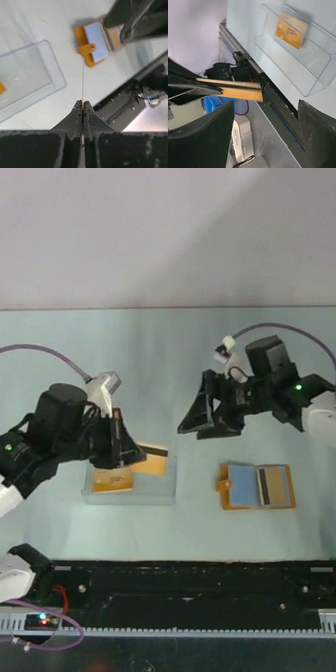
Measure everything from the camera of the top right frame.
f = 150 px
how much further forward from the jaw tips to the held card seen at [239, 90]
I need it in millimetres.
44 millimetres
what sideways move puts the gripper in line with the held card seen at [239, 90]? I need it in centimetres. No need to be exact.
left by 4 centimetres
